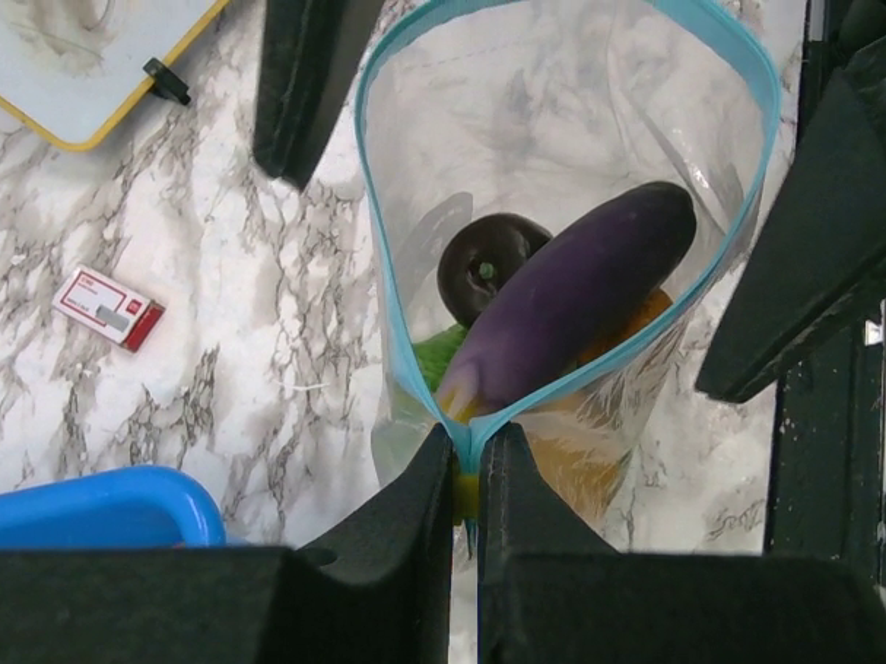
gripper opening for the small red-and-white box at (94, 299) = 36 millimeters
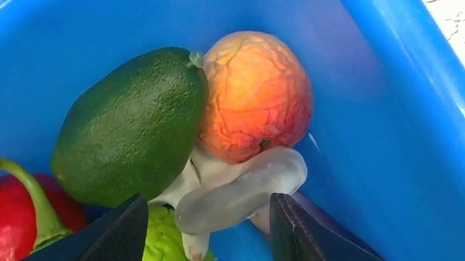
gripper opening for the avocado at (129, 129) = 54 millimeters
